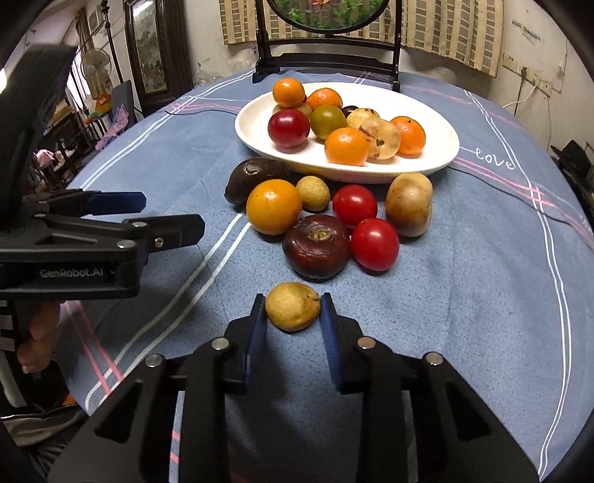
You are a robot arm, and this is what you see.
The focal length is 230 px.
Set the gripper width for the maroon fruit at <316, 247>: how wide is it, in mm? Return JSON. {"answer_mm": 41}
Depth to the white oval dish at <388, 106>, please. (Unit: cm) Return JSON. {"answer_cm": 27}
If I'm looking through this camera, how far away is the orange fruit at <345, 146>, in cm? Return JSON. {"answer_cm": 17}
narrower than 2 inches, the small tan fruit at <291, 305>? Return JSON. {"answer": true}
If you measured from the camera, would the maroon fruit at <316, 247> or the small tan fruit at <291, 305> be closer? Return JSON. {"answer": "small tan fruit"}
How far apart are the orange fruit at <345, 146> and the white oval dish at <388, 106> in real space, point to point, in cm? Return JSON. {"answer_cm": 19}
